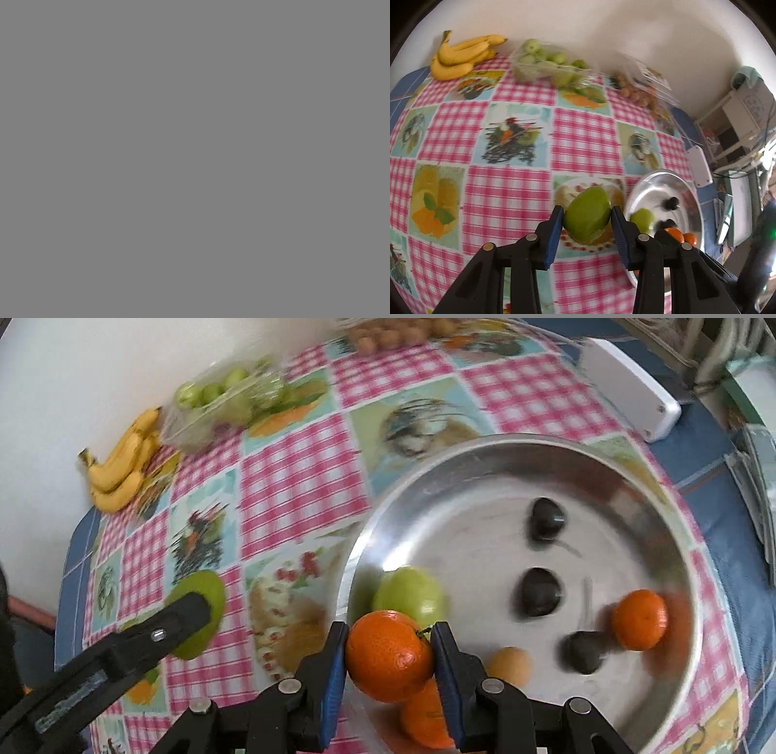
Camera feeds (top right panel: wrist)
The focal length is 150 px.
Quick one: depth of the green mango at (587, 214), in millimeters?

Around 107 millimeters.

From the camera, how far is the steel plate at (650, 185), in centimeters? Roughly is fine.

The steel plate at (650, 185) sits about 25 centimeters away.

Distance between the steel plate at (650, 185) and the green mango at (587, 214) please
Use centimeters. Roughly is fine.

About 18 centimeters, straight-line.

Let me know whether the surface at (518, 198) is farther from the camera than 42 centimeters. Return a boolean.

False

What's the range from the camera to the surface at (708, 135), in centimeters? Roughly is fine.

I'd estimate 48 centimeters.

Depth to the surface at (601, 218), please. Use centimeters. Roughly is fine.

The depth is 11 centimeters.

